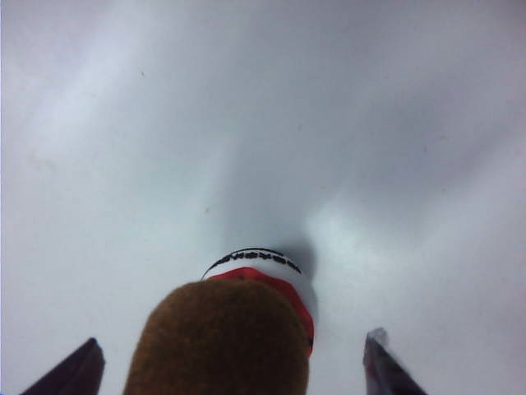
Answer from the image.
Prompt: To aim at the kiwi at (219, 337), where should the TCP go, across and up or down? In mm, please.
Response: 3 millimeters to the left, then 5 millimeters up

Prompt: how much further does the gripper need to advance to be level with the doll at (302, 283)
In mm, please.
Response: 62 millimeters

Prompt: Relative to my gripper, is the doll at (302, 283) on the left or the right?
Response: Right

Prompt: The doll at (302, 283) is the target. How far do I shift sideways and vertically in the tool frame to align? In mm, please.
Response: 23 millimeters to the right, then 40 millimeters down

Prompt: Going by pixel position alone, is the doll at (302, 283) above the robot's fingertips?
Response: Yes

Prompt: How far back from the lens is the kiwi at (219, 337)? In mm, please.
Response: 91 millimeters

